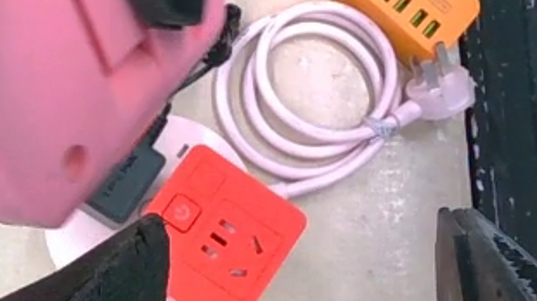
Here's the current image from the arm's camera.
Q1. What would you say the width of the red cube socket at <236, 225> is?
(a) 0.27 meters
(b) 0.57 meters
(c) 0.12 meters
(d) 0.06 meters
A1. (d) 0.06 meters

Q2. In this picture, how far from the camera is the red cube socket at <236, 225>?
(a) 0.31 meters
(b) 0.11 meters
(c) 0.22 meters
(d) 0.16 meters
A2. (a) 0.31 meters

